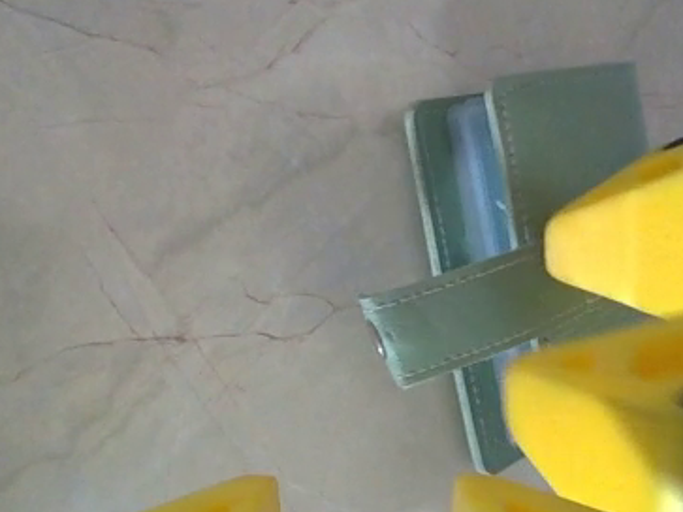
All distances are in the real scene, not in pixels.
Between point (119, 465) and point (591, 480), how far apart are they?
0.11 meters

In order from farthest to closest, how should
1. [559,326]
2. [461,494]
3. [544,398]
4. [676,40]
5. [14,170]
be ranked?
1. [676,40]
2. [559,326]
3. [14,170]
4. [544,398]
5. [461,494]

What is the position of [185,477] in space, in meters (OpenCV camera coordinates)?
(-0.037, 0.052, 0.176)

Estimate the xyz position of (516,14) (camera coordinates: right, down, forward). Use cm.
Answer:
(5.3, -7.4, 22.1)

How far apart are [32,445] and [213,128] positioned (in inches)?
3.23

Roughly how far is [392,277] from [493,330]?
37 millimetres

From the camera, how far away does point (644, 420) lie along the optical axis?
92 mm

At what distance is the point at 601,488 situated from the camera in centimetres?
10.4

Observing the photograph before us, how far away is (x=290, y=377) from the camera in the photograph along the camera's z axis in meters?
0.19

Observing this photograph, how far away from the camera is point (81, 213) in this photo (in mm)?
166

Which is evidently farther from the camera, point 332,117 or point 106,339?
point 332,117

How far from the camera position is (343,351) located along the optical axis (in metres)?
0.19

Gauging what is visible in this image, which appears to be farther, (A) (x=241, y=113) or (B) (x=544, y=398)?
(A) (x=241, y=113)

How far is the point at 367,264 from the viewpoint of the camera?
0.648 ft

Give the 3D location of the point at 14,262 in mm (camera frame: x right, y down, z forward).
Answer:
(-70, 1, 160)

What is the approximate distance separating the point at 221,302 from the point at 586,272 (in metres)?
0.09

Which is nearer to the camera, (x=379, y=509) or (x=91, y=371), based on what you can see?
(x=91, y=371)

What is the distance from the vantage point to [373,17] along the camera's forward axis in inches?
7.86

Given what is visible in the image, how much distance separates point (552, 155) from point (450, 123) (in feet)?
0.10

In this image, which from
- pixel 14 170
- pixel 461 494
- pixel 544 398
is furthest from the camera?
pixel 14 170

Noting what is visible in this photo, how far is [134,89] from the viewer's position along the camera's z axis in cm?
17.2

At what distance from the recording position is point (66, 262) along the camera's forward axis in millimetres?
165

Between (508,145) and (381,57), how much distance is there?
0.148 feet
